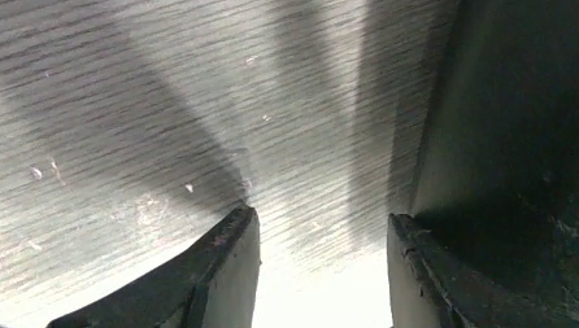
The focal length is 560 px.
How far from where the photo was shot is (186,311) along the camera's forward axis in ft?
0.267

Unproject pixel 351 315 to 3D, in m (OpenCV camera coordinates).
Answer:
(0.028, 0.067, 0.249)

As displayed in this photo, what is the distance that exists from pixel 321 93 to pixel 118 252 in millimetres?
62

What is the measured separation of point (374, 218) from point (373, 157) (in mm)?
35

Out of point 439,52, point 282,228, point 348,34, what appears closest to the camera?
point 348,34

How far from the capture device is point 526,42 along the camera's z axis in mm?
101

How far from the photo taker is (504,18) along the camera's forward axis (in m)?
0.104

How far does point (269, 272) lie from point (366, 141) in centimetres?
5.7

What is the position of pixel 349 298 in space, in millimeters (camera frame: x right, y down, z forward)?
(25, 56, 233)

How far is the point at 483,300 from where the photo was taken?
0.082m

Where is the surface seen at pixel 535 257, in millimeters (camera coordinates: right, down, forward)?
(50, 19, 110)

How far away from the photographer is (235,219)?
13.3 centimetres

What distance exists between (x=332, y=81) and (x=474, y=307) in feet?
0.227

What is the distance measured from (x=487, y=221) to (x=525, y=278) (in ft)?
0.046

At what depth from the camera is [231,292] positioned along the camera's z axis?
11.0cm

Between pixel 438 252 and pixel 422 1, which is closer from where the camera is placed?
pixel 438 252

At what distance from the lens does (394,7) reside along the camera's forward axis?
123mm

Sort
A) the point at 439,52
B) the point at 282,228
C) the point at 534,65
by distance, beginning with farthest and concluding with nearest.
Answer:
the point at 282,228 → the point at 439,52 → the point at 534,65

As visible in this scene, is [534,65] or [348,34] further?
[348,34]

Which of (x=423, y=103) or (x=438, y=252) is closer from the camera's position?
(x=438, y=252)

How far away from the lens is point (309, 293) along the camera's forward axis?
211 millimetres

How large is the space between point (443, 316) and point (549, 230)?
4.4 centimetres

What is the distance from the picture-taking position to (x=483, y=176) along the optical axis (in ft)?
0.377
